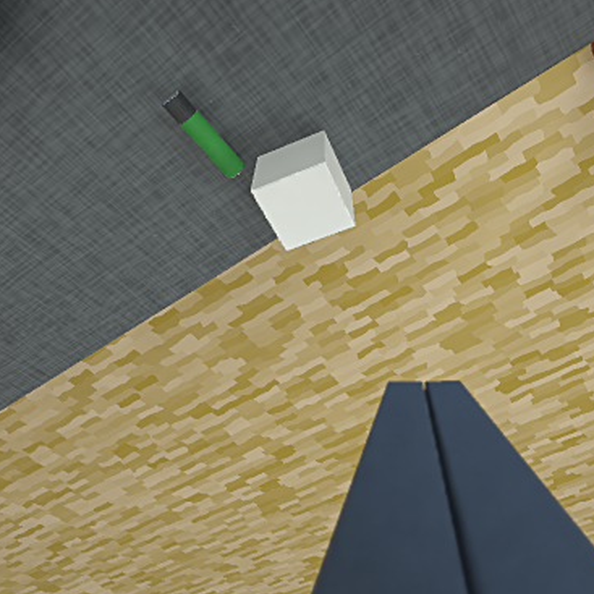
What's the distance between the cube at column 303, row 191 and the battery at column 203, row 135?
54 millimetres
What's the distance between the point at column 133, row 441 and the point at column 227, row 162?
1351 millimetres
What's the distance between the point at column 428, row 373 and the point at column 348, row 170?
1078 millimetres
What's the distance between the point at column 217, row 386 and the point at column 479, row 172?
794 millimetres
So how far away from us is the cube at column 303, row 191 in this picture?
220 millimetres
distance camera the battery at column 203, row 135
231 millimetres
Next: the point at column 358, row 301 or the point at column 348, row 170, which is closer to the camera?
the point at column 348, row 170
